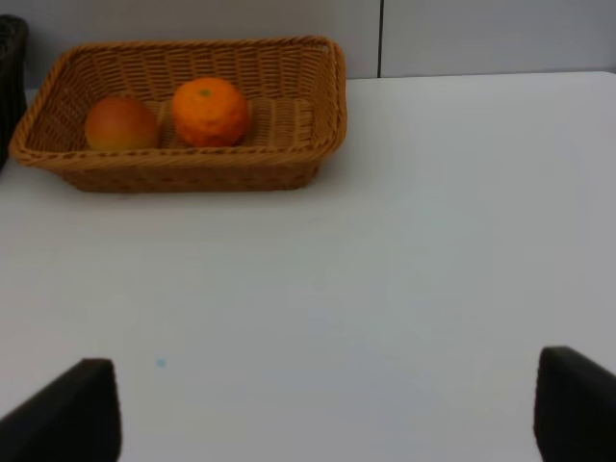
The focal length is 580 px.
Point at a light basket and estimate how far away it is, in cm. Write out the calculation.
Position in the image: (192, 175)
Edges: (20, 121), (345, 111)
Span in pixels = √((345 − 20)² + (121 − 111)²) = 325 px
Physical span ≈ 30.5 cm
Distance from the camera = focal length × physical span / span in pixels = 580 × 30.5 / 325 = 54.4 cm
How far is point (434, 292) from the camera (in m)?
0.470
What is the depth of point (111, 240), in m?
0.525
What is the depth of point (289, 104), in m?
0.653
